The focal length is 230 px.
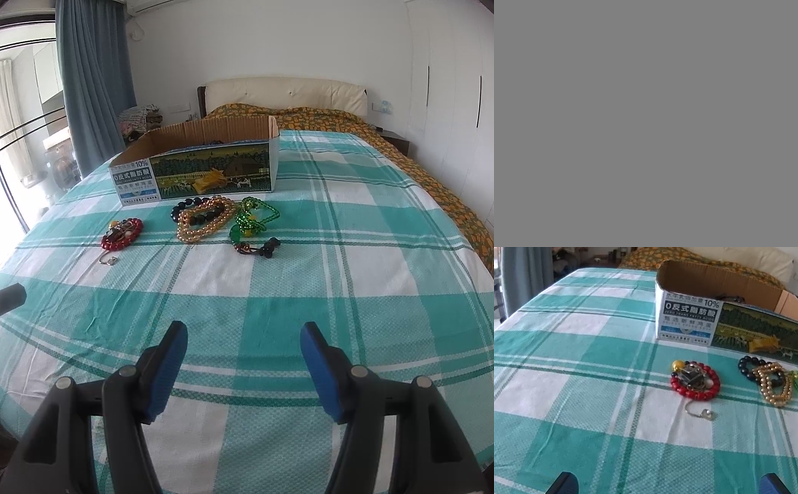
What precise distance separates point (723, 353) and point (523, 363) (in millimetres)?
297

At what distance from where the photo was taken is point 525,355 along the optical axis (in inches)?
11.70

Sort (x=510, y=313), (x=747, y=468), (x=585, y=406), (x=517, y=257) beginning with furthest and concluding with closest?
(x=510, y=313), (x=517, y=257), (x=585, y=406), (x=747, y=468)

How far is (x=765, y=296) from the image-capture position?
1.539 feet

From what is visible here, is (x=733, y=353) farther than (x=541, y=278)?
No

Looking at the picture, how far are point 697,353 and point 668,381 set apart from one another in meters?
0.086

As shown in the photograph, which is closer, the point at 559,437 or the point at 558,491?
the point at 558,491

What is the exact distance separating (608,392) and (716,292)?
0.369 metres

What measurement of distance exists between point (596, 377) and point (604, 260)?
2.406m

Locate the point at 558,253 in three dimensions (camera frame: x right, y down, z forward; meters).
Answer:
(-0.843, -1.155, 1.880)

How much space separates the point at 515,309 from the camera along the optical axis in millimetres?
1580

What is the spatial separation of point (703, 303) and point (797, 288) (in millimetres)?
2781

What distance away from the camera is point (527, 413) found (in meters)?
0.215

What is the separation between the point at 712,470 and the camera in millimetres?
182

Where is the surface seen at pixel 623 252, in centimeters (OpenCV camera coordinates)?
(-27.5, -134.7, 232.9)

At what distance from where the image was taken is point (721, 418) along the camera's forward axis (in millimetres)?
235

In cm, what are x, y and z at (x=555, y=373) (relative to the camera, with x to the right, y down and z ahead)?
(-11.4, 0.0, 27.1)

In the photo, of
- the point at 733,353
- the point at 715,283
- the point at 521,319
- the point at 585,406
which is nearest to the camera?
the point at 585,406

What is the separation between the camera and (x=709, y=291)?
0.485 meters

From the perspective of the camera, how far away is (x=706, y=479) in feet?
0.573

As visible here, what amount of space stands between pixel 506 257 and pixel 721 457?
1845mm

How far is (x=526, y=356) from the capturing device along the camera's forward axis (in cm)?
29.6

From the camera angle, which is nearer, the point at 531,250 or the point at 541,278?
the point at 531,250
